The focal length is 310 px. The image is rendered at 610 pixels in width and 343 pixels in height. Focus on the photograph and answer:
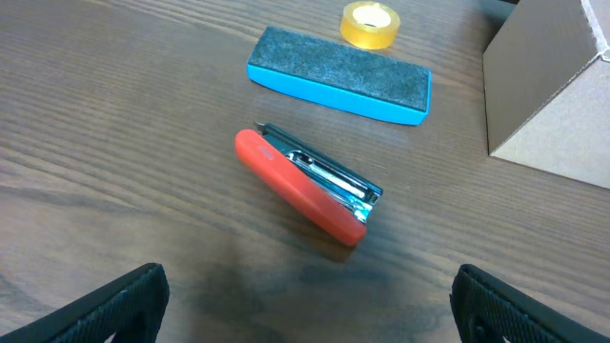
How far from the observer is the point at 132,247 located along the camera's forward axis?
183 mm

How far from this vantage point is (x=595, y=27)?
0.172 metres

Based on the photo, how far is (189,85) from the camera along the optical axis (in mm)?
253

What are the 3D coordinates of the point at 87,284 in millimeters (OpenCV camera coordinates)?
(-122, 63, 170)

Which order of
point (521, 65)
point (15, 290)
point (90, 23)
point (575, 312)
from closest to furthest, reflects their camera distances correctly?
point (15, 290) < point (575, 312) < point (521, 65) < point (90, 23)

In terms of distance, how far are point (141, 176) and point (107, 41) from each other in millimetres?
149

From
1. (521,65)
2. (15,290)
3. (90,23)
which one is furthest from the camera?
(90,23)

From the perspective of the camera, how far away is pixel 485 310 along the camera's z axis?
0.078 metres

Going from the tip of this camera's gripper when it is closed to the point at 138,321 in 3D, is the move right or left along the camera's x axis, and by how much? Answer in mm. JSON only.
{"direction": "left", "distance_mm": 44}

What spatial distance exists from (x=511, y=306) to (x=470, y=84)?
0.896ft

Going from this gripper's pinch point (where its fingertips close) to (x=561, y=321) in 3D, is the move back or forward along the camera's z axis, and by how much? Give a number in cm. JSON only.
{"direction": "back", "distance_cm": 3.3}

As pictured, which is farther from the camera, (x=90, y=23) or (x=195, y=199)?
(x=90, y=23)

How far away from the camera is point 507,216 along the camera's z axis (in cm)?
22.1

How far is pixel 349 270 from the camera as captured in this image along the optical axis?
7.48 inches

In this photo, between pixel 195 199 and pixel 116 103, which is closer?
pixel 195 199

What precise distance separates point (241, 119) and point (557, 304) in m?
0.247

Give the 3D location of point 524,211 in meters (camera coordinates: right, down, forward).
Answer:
(0.159, 0.029, 0.224)

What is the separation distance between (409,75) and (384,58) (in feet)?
0.084

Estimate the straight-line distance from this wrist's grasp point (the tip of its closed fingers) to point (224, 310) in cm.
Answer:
9.8

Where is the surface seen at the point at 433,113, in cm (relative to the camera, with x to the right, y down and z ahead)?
(10.8, -5.0, 26.6)

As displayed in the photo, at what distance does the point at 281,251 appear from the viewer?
19.1 centimetres

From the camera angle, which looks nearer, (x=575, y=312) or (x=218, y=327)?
(x=218, y=327)

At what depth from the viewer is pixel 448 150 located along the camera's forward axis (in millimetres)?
247

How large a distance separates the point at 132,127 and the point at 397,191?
0.655ft

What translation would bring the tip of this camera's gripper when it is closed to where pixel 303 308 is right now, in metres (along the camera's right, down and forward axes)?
(-0.001, 0.044, 0.081)

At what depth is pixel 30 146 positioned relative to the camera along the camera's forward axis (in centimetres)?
21.0

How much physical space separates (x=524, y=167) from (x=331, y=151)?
15.7 centimetres
